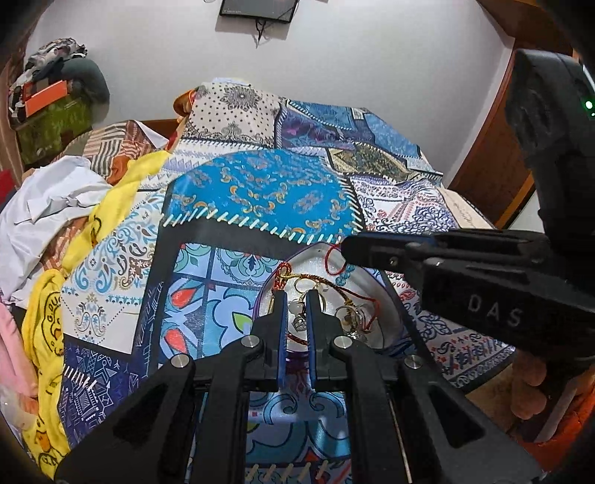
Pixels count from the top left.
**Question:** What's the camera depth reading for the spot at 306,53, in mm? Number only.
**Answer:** 1028

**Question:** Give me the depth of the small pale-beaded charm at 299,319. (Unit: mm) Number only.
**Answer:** 139

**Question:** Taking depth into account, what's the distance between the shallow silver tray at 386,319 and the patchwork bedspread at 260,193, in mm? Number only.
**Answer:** 182

